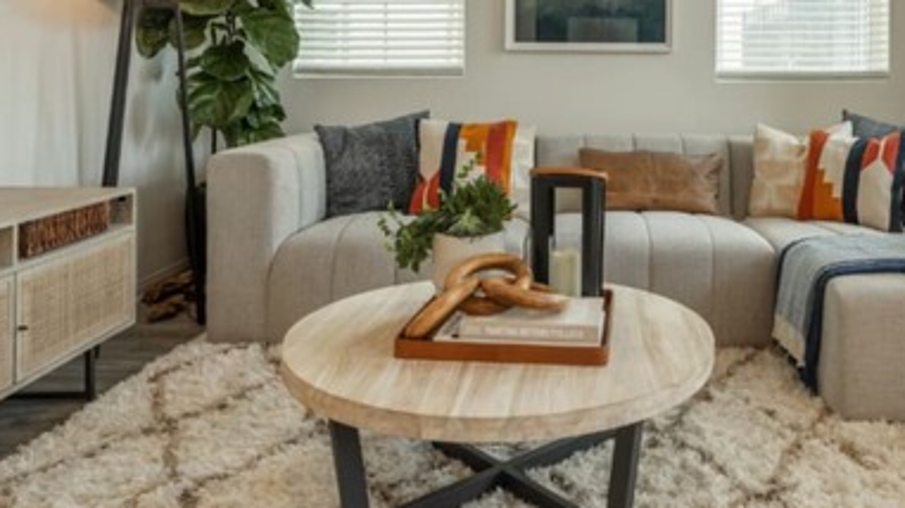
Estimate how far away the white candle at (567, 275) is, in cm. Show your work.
Endpoints: (565, 247), (565, 296)
Physical size ≈ 11.4 cm
Size in the image = 296 − 247 = 49 px
Focal length ≈ 800 px
Depth = focal length × physical size ÷ size in the image = 800 × 11.4 ÷ 49 = 186.1 cm
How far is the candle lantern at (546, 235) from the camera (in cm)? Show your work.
Endpoints: (587, 169), (584, 295)
Physical size ≈ 29.5 cm
Size in the image = √((587 − 584)² + (295 − 169)²) = 126 px
Depth = focal length × physical size ÷ size in the image = 800 × 29.5 ÷ 126 = 187.3 cm
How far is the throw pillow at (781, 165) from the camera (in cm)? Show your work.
Endpoints: (780, 129), (773, 217)
Physical size ≈ 35.9 cm
Size in the image = √((780 − 773)² + (217 − 129)²) = 88 px
Depth = focal length × physical size ÷ size in the image = 800 × 35.9 ÷ 88 = 326.4 cm
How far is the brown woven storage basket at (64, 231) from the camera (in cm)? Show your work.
Endpoints: (18, 243), (111, 216)
Physical size ≈ 26.3 cm
Size in the image = √((111 − 18)² + (243 − 216)²) = 97 px
Depth = focal length × physical size ÷ size in the image = 800 × 26.3 ÷ 97 = 216.9 cm
